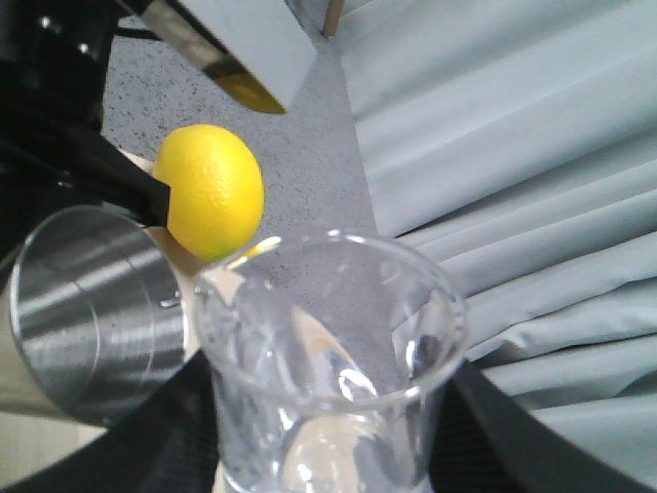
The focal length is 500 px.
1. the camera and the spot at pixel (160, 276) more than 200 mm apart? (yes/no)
No.
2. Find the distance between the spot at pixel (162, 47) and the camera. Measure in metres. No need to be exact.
Around 0.41 m.
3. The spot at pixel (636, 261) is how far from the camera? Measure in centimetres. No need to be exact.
Around 50 cm.
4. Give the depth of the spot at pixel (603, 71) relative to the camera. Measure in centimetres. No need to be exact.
Around 57 cm.
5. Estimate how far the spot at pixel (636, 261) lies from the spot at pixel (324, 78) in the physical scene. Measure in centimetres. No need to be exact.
Around 44 cm.
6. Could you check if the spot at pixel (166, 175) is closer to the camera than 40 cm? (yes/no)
Yes.
